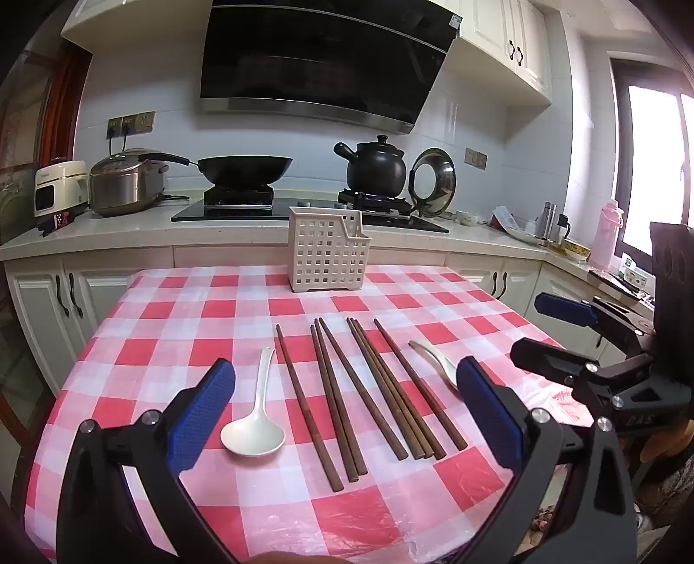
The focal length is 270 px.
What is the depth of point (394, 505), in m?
0.158
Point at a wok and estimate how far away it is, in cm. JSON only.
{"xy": [243, 167], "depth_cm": 65.1}
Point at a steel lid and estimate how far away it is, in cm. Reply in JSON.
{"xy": [433, 182], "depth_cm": 103.6}
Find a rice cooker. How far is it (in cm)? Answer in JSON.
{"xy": [126, 182], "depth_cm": 56.8}
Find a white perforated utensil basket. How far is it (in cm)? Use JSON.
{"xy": [325, 251], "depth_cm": 48.0}
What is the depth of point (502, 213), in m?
1.243
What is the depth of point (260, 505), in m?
0.146
